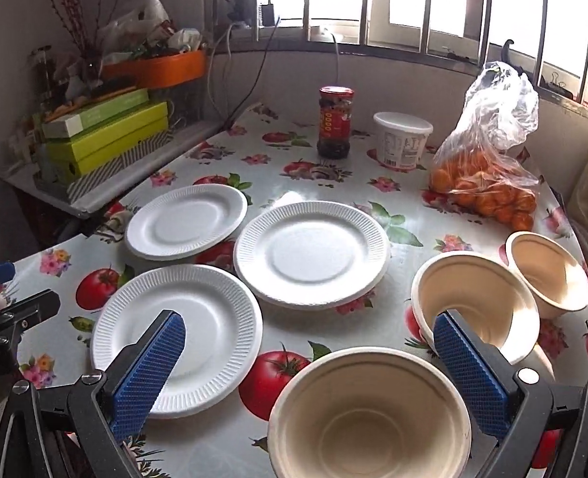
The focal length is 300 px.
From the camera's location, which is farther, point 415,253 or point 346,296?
point 415,253

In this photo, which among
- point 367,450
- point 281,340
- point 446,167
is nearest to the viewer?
point 367,450

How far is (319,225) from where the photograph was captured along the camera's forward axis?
0.38m

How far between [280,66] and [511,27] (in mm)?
603

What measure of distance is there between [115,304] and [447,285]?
0.34 metres

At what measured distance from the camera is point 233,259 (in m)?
0.33

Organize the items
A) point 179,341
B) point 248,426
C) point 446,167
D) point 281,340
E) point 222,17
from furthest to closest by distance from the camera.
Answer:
1. point 222,17
2. point 446,167
3. point 281,340
4. point 248,426
5. point 179,341

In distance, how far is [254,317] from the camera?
0.861 ft

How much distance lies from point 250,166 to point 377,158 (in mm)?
252

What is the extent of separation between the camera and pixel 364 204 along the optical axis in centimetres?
43.3

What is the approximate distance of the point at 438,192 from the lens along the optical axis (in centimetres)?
46.8

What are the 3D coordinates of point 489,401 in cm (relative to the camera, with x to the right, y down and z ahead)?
(5.5, 4.7, 6.2)

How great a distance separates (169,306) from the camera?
28.4cm

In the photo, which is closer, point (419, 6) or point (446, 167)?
point (446, 167)

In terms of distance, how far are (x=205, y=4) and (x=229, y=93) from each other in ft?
0.93

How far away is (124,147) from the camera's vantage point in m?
0.55

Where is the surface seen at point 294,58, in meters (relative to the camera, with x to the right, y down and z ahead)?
(-0.004, -0.438, 0.627)

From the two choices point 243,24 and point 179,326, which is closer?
point 179,326

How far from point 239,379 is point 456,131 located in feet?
1.53

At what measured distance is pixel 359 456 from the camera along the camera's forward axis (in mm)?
173

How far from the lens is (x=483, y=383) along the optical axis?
0.07 meters

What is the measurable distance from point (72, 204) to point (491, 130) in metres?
0.75

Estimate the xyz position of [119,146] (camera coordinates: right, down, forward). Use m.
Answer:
(-0.374, -0.191, 0.530)
